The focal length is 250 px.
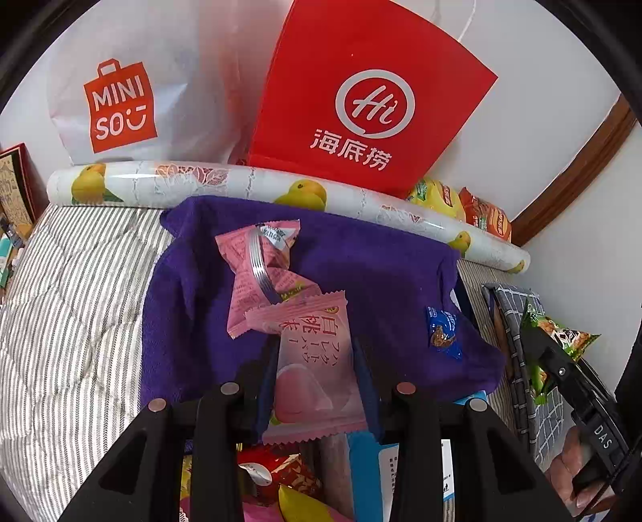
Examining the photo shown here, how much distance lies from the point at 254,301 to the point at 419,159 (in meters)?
0.257

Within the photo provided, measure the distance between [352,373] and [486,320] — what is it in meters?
0.347

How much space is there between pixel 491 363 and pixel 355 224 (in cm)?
23.4

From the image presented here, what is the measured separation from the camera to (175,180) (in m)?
0.199

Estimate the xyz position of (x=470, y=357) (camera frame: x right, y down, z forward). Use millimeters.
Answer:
(186, 94, 246)

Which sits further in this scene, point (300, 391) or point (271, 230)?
point (271, 230)

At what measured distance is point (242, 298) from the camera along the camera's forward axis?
0.181 m

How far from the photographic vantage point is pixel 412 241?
0.299 m

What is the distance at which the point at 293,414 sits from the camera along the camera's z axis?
93 millimetres

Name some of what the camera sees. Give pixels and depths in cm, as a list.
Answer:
- pink peach snack packet (313, 385): 9.5 cm
- purple cloth (380, 273): 28.6 cm
- small blue packet (443, 331): 25.7 cm

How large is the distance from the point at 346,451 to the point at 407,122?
30.7cm

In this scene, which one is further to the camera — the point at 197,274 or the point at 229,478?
the point at 197,274

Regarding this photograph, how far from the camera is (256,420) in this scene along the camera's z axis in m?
0.068

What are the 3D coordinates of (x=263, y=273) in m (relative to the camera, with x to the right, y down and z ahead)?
(-0.038, -0.004, 0.175)

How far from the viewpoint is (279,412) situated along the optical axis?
9.3 centimetres

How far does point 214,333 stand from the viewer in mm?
188

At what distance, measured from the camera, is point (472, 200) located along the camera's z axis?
42.3cm

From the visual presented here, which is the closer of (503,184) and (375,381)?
(375,381)
